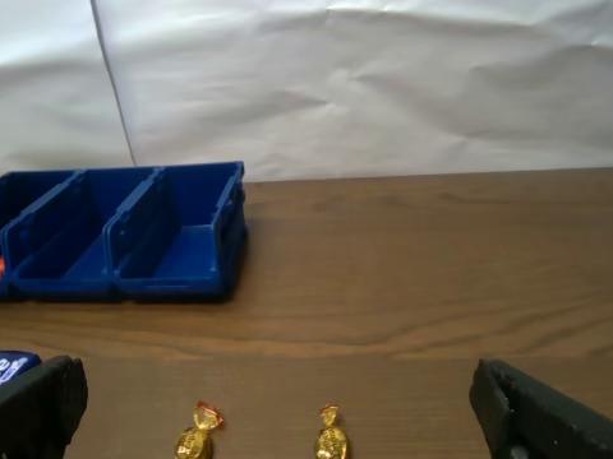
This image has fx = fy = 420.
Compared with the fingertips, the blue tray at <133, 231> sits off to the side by 147 millimeters left.
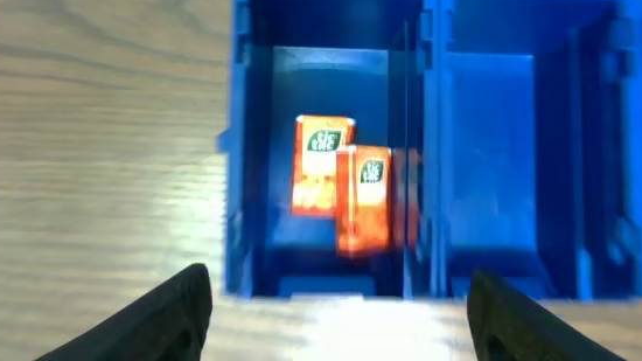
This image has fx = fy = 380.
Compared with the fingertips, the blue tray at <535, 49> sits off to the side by 126 millimeters right.
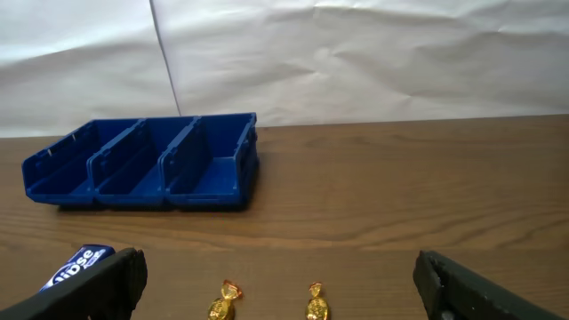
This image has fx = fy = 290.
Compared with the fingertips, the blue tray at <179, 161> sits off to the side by 146 millimeters left.
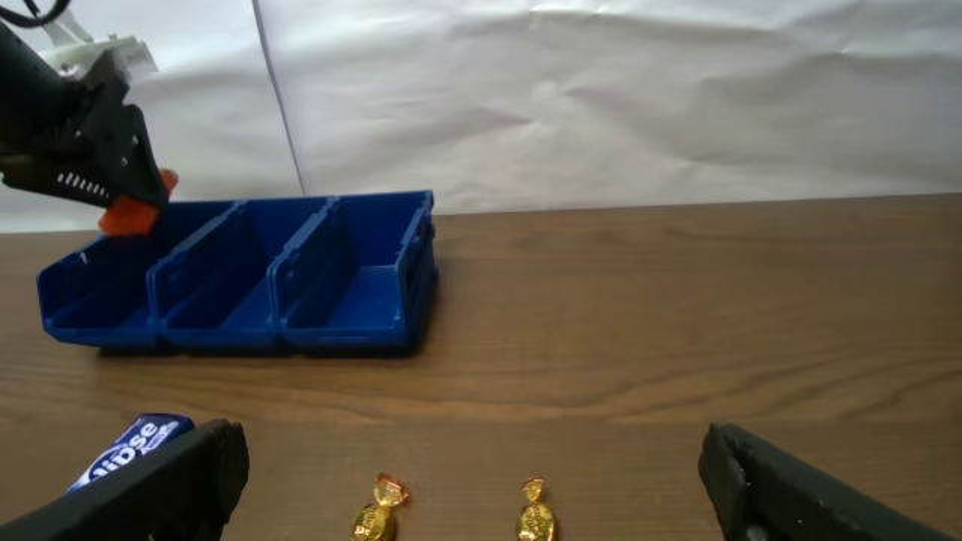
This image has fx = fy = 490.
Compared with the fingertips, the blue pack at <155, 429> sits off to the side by 206 millimeters left.
